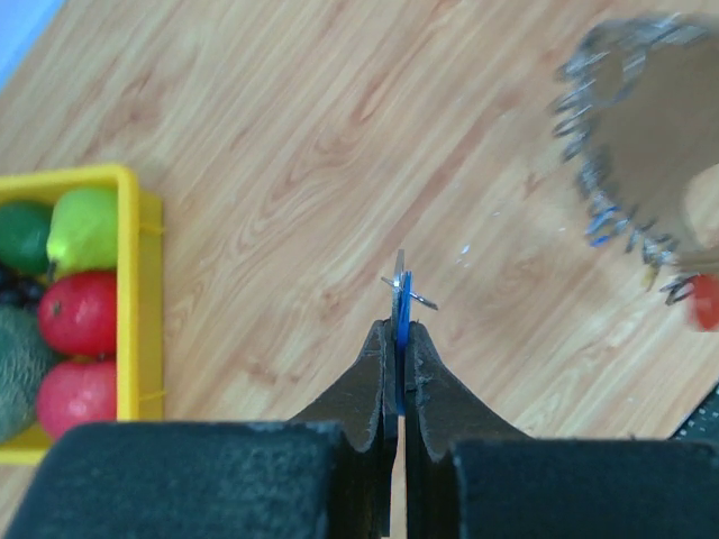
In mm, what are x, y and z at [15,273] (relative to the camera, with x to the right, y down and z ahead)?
(-322, 4, 485)

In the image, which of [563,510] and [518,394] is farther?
[518,394]

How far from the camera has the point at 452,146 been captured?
408mm

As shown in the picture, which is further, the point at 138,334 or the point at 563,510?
the point at 138,334

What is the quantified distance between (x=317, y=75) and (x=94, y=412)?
341 millimetres

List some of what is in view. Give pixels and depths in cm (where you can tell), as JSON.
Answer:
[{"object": "small blue-tagged key", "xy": [402, 301], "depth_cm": 12.9}, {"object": "red tag", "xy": [712, 303]}, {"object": "keyring", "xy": [639, 146]}]

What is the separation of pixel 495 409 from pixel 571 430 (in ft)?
0.20

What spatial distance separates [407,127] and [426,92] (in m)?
0.03

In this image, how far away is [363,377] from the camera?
0.10m

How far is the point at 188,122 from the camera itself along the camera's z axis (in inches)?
18.96

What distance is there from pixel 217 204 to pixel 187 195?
0.03 m

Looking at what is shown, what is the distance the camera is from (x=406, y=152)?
41.8cm

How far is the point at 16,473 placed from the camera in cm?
50.4

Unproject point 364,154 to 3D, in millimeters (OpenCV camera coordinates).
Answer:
(5, -101, 429)

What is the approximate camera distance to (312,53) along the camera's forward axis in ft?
1.48

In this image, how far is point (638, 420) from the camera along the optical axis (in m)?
0.35

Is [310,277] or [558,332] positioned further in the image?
[310,277]

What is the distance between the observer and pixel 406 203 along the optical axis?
415 millimetres
